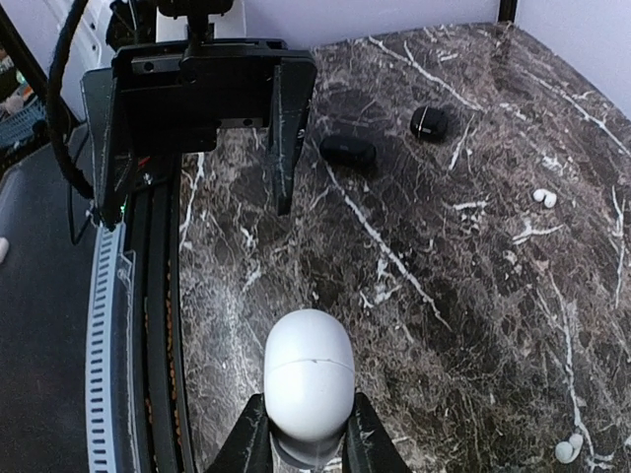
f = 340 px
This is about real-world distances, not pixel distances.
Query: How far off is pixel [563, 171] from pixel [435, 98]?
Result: 20.3 centimeters.
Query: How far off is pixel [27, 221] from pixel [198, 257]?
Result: 39.3 centimeters.
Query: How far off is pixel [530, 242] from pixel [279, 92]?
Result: 28.7 centimeters.
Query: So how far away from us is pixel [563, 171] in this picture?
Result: 32.5 centimeters.
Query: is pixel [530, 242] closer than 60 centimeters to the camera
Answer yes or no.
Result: Yes.
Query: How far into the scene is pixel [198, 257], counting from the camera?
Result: 35.1 centimeters.
